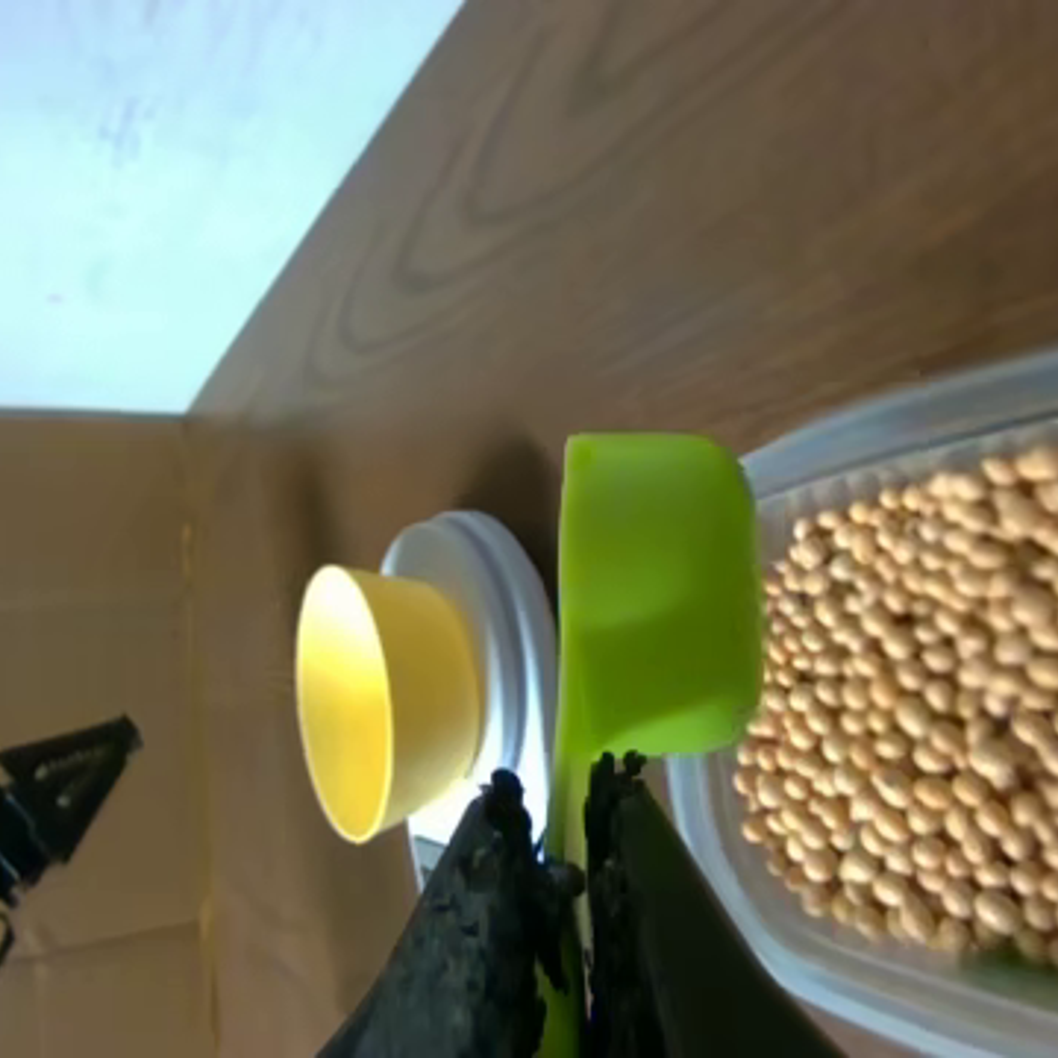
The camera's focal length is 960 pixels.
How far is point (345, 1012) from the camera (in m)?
0.686
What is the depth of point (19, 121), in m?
0.557
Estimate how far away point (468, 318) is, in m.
0.489
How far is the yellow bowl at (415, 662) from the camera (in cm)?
38.8
